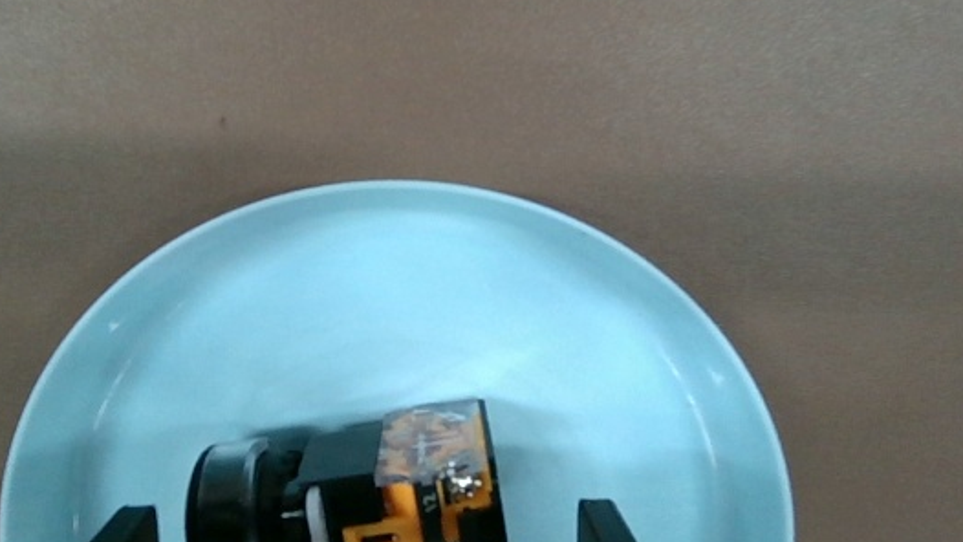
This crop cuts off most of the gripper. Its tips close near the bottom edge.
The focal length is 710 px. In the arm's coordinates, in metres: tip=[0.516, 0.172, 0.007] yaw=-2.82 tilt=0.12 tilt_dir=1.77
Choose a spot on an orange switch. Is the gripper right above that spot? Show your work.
Orange switch: pixel (379, 530)
Spot straight below the gripper: (373, 516)
Offset right in the image ≈ 0.003 m
Offset up in the image ≈ 0.009 m
Image right, in the arm's axes = (cos(yaw), sin(yaw)) = (cos(-2.82), sin(-2.82)) = (-0.949, -0.316)
Image up, in the arm's axes = (-sin(yaw), cos(yaw)) = (0.316, -0.949)
Move = offset right × image right + offset up × image up = 0.003 × (-0.949, -0.316) + 0.009 × (0.316, -0.949) = (0.000, -0.009) m
Goal = tip + move = (0.516, 0.172) + (0.000, -0.009) = (0.516, 0.163) m
Length of the move = √(0.000² + (-0.009)²) = 0.009 m
Lined up (within 0.02 m)? 0.009 < 0.02, so yes
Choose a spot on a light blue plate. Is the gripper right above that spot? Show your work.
Light blue plate: pixel (376, 275)
Spot straight below the gripper: (373, 516)
Offset right in the image ≈ 0.001 m
Offset up in the image ≈ 0.053 m
Image right, in the arm's axes = (cos(yaw), sin(yaw)) = (cos(-2.82), sin(-2.82)) = (-0.949, -0.316)
Image up, in the arm's axes = (-sin(yaw), cos(yaw)) = (0.316, -0.949)
Move = offset right × image right + offset up × image up = 0.001 × (-0.949, -0.316) + 0.053 × (0.316, -0.949) = (0.016, -0.051) m
Goal = tip + move = (0.516, 0.172) + (0.016, -0.051) = (0.532, 0.121) m
Length of the move = √(0.016² + (-0.051)²) = 0.053 m
Lined up (within 0.02 m)? 0.053 ≥ 0.02, so no
